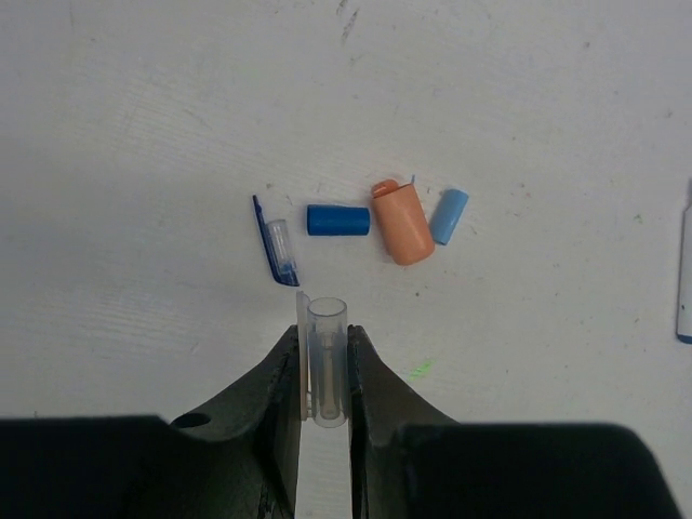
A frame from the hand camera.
The distance between the lens and the spot at x=318, y=65 is 21.1cm.
Of the spot at x=241, y=187 and the spot at x=629, y=271, the one sitting further away is the spot at x=629, y=271.
The distance from the camera to the spot at x=446, y=136 is 23.2cm.
The distance between the lens and the spot at x=87, y=347 is 20.3cm.
The picture puts the spot at x=182, y=184 at a depth of 20.3cm.
The z-distance from the camera to the spot at x=498, y=28 is 23.1cm.
